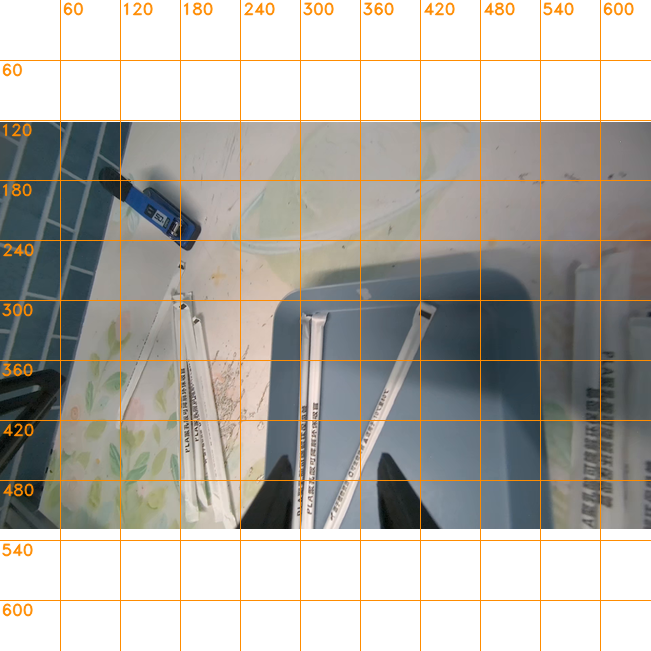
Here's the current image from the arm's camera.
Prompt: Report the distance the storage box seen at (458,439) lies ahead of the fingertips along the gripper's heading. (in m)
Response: 0.061 m

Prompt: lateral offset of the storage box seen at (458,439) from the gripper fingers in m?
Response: right by 0.100 m

